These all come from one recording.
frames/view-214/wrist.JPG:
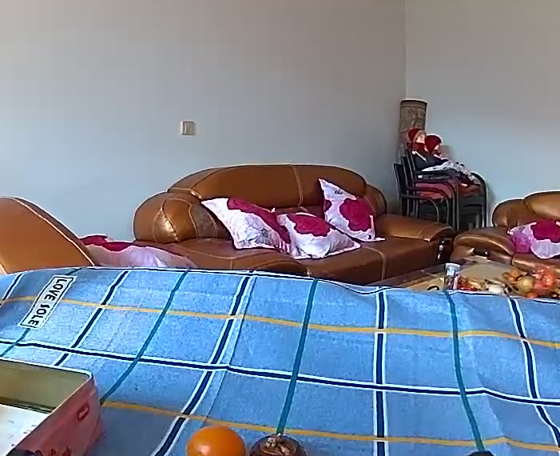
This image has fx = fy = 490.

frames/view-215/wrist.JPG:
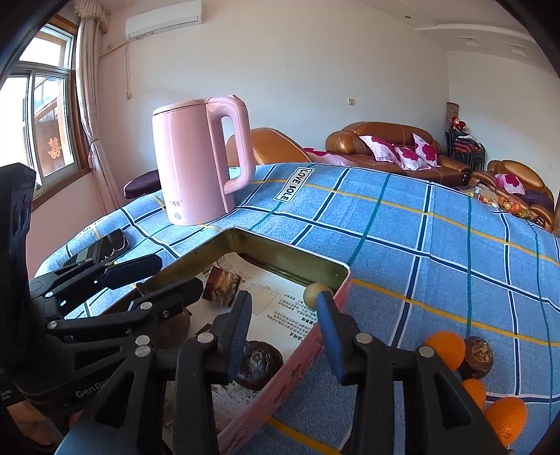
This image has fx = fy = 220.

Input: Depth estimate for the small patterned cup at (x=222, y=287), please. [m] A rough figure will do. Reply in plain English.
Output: Somewhere near 0.2 metres.
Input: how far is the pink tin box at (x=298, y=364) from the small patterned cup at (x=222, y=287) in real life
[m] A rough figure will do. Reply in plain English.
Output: About 0.1 metres.
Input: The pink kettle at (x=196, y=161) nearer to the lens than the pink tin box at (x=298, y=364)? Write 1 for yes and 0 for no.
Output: 0
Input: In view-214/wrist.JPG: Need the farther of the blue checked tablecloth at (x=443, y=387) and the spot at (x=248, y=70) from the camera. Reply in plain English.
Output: The more distant is the spot at (x=248, y=70).
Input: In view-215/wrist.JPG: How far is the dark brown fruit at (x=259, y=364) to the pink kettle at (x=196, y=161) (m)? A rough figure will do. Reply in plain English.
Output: That's roughly 0.3 metres.
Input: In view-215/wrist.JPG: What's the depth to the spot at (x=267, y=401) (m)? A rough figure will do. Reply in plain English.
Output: Maybe 0.1 metres.
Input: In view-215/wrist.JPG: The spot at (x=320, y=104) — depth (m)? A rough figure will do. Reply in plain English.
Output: It's about 2.1 metres away.
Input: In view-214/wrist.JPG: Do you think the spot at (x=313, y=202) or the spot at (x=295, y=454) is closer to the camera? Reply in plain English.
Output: It looks like the spot at (x=295, y=454) is nearer.
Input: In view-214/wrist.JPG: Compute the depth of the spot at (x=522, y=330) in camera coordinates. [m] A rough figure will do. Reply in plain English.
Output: The spot at (x=522, y=330) sits about 0.5 metres away.
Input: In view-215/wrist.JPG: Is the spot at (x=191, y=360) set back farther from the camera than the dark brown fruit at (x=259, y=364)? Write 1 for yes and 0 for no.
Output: 0
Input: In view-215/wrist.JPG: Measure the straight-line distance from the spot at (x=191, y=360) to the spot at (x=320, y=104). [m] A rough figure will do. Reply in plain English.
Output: Looks like 2.6 metres.
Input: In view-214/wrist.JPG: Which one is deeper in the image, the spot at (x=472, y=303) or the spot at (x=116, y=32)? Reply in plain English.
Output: The spot at (x=116, y=32) is farther.
